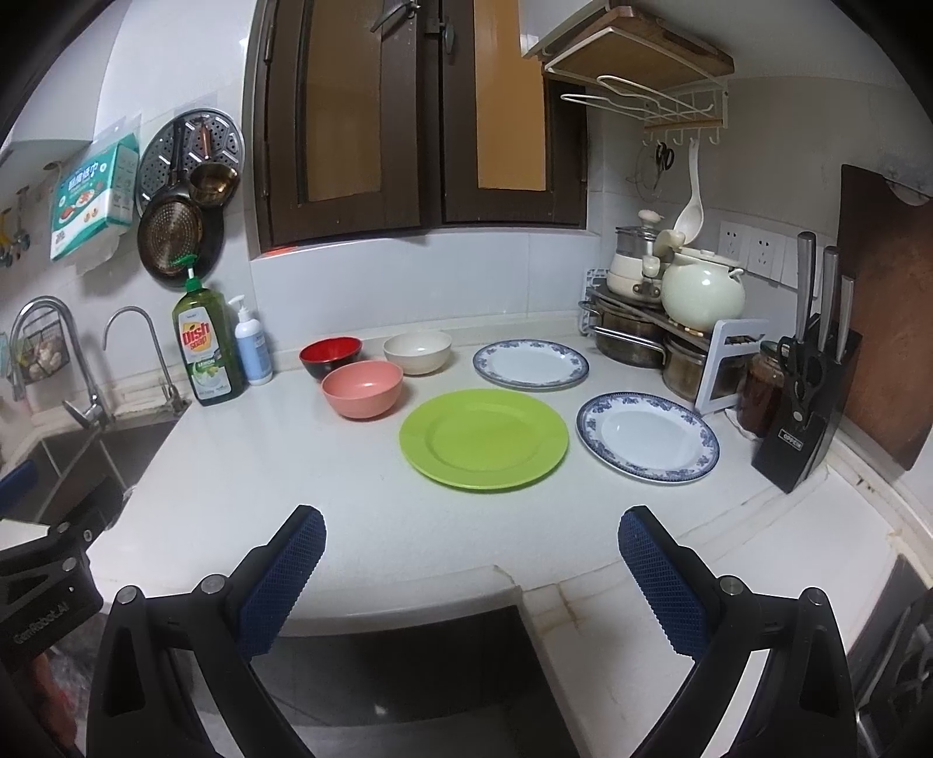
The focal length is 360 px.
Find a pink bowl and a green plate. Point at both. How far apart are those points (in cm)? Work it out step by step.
Pink bowl: at (348, 398), depth ≈ 48.7 cm
Green plate: at (467, 438), depth ≈ 47.7 cm
Offset in the image plane ≈ 17.7 cm
Depth offset = 48.7 - 47.7 = 1.0 cm
Total distance = √(offset in the image plane² + depth offset²) = √(17.7² + 1.0²) = 17.7 cm
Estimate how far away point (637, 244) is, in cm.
62.0
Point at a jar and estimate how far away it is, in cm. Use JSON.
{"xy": [759, 401], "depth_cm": 43.4}
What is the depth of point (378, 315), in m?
0.710
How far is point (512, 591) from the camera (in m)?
0.285
